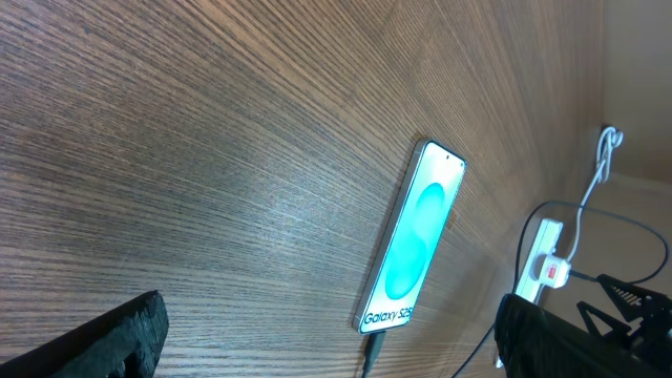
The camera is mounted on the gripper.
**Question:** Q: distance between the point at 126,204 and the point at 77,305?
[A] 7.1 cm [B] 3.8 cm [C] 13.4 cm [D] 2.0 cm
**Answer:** B

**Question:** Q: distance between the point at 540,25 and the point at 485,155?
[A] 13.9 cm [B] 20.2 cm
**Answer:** A

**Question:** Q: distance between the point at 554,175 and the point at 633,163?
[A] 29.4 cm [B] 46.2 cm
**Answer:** B

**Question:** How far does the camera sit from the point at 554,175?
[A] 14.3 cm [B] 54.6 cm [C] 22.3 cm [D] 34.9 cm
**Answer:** B

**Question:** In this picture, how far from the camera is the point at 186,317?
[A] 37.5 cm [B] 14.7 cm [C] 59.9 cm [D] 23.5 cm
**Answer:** B

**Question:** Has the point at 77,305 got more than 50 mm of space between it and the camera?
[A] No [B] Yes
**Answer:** B

